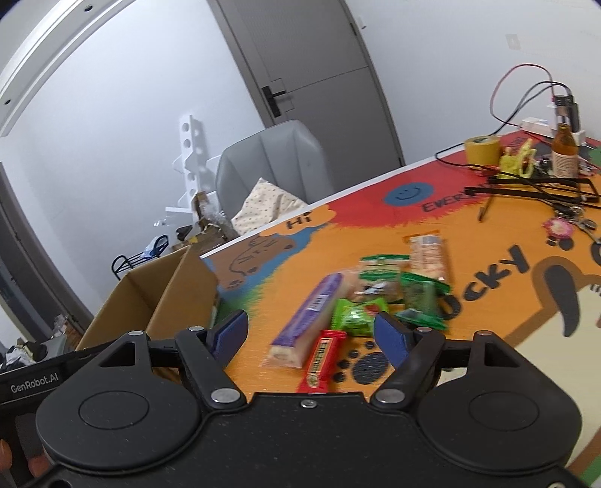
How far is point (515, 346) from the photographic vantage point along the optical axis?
0.602 feet

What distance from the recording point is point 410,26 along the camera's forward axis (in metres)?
0.967

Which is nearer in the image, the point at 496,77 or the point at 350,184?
the point at 496,77

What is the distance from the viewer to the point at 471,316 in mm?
233

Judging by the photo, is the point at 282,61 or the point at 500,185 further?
the point at 282,61

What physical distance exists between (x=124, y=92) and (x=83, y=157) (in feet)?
2.147

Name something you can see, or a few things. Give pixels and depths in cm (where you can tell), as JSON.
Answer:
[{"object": "yellow tape roll", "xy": [482, 149], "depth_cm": 43.0}, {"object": "cracker pack", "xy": [428, 255], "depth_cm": 29.4}, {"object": "red bar", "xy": [321, 358], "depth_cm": 24.4}, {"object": "brown bottle", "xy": [565, 151]}, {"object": "black rack", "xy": [537, 187], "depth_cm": 31.4}, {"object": "long purple-wrapped cake", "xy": [306, 319], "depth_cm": 27.7}]

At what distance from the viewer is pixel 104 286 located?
2.252 meters

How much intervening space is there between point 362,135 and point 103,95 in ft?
6.738

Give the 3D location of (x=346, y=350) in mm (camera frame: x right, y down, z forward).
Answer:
(37, 102, 265)

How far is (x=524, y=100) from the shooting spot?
57.2 centimetres

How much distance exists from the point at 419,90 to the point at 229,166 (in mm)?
1079

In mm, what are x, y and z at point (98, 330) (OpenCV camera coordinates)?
(-304, 121, 308)

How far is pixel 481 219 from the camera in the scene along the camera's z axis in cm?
34.0

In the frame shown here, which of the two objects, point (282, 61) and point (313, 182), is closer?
point (313, 182)

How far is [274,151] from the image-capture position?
1107 millimetres

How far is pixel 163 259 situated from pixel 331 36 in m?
1.923

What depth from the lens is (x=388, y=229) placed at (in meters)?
0.416
